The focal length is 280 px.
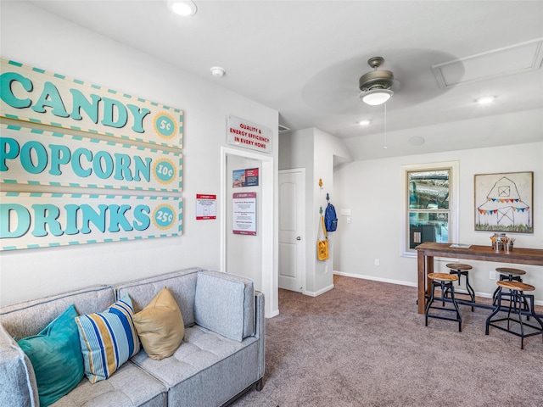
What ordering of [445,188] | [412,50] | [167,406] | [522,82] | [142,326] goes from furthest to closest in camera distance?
[445,188]
[522,82]
[412,50]
[142,326]
[167,406]

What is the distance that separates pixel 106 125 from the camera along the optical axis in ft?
7.07

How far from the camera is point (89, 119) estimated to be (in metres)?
2.07

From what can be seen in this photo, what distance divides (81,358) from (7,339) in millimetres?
402

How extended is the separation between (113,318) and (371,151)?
4909 mm

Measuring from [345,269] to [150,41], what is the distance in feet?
16.9

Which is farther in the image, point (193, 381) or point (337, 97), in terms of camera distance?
point (337, 97)

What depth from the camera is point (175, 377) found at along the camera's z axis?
5.35ft

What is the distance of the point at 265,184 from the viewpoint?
367 centimetres

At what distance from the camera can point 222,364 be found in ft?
6.14

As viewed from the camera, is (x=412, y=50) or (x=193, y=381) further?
(x=412, y=50)

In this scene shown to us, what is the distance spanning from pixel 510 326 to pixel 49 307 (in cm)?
453

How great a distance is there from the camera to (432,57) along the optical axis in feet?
8.06

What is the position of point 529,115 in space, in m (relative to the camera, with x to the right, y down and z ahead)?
(3.46, -1.18, 3.80)

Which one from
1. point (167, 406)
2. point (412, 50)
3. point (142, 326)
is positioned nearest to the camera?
point (167, 406)

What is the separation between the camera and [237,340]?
2080 millimetres

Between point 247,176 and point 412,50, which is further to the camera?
point 247,176

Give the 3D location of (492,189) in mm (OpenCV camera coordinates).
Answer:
(3499, -222, 4477)

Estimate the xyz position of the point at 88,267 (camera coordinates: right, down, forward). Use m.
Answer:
(-1.34, 0.47, 2.07)

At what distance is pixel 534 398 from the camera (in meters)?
2.12

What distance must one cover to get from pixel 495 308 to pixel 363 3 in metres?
3.71

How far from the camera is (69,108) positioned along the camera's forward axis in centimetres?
197

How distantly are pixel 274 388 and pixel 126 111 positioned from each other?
2.50 metres
